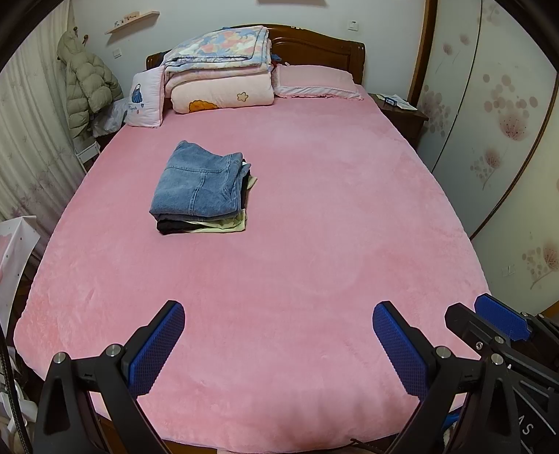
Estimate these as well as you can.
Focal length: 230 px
Looking at this photo, what's the depth of the nightstand seen at (406, 120)? 151.3 cm
Looking at this photo, what's the depth of the pink bed seen at (314, 229)? 64.3 cm
Looking at this photo, what's the depth of the spot at (339, 379)? 37.5 cm
Looking at this photo, what's the depth of the spot at (280, 98)? 134.0 cm
Looking at this photo, what's the depth of the spot at (272, 51)? 136.8 cm
